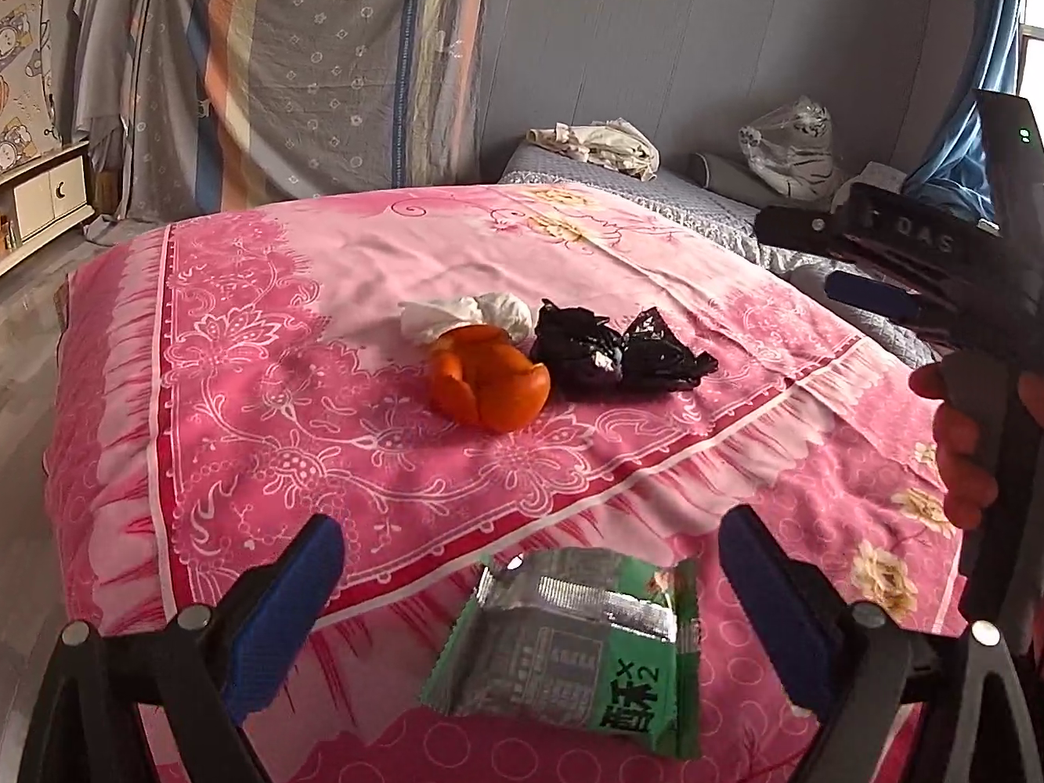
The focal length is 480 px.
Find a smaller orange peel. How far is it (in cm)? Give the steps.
Location: (484, 382)
Edge pixels: (429, 365), (550, 390)
Span in the image = √((550 - 429)² + (390 - 365)²) = 124 px
Actual span ≈ 6.3 cm
Depth = focal length × actual span / span in the image = 480 × 6.3 / 124 = 24.4 cm
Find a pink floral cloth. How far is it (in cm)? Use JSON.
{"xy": [245, 385], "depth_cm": 23.1}
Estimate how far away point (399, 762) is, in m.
0.106
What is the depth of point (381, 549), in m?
0.175
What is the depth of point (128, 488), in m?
0.157
